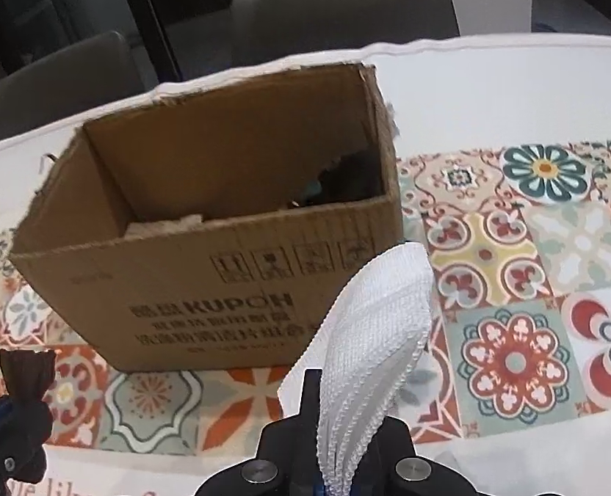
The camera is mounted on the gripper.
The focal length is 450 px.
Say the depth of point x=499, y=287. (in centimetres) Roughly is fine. 33 centimeters
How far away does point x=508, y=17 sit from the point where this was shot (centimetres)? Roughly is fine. 131 centimeters
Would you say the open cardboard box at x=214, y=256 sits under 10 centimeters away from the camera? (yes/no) no
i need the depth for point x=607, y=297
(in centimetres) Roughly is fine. 30 centimeters
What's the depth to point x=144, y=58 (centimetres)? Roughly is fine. 163 centimeters
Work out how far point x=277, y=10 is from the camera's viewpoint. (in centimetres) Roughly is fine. 68 centimeters
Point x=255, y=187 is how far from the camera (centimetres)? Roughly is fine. 38 centimeters
